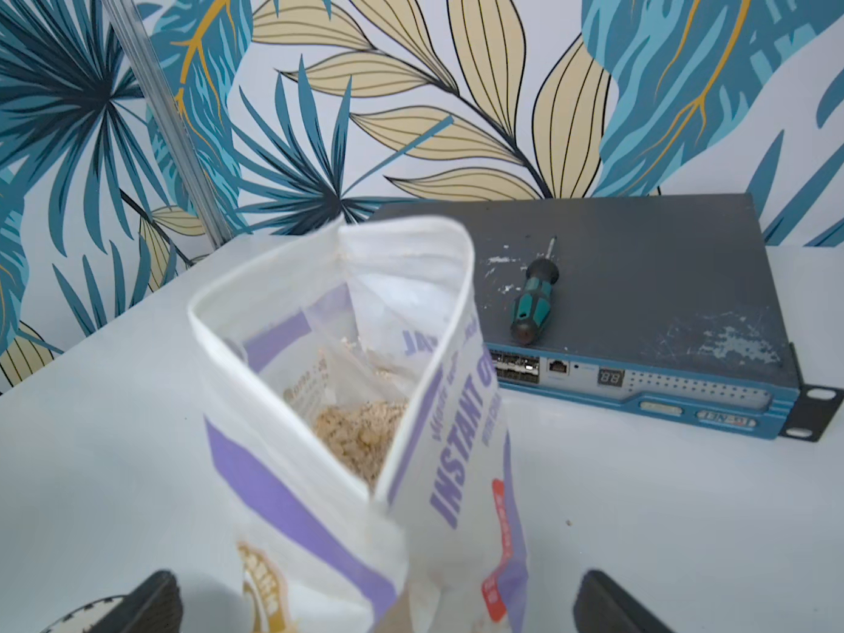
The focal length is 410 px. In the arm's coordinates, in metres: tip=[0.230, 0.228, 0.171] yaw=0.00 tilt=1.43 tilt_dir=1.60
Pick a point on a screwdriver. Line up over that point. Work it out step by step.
Screwdriver: pixel (532, 304)
Spot straight below the gripper: (377, 591)
Error right in the image ~ 0.105 m
Error up in the image ~ 0.229 m
Image right, in the arm's axes = (cos(yaw), sin(yaw)) = (cos(0.00), sin(0.00)) = (1.000, 0.000)
Image up, in the arm's axes = (-sin(yaw), cos(yaw)) = (0.000, 1.000)
Move = error right * image right + error up * image up = 0.105 * (1.000, 0.000) + 0.229 * (0.000, 1.000) = (0.105, 0.229) m
New position = tip + move = (0.230, 0.228) + (0.105, 0.229) = (0.335, 0.457) m
Distance to move = sqrt(0.105**2 + 0.229**2) = 0.252 m
Lined up to begin with (within 0.02 m)? 0.252 >= 0.02, so no
